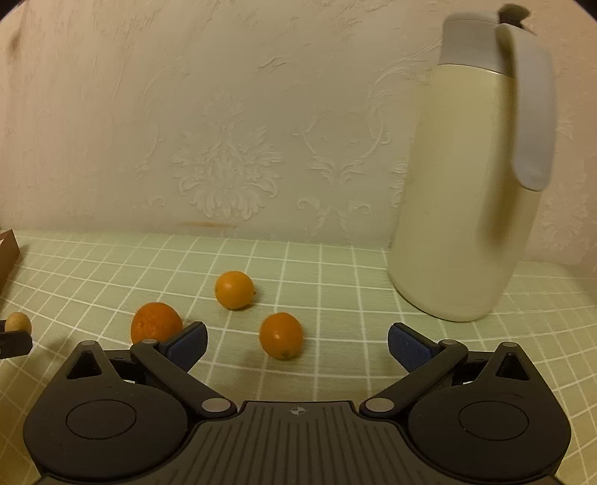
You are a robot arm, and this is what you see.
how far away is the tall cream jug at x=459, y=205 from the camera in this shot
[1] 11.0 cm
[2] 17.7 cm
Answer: [2] 17.7 cm
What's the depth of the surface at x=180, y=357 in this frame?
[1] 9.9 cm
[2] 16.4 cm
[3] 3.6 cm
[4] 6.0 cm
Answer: [1] 9.9 cm
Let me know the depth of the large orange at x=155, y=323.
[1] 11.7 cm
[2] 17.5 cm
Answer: [2] 17.5 cm
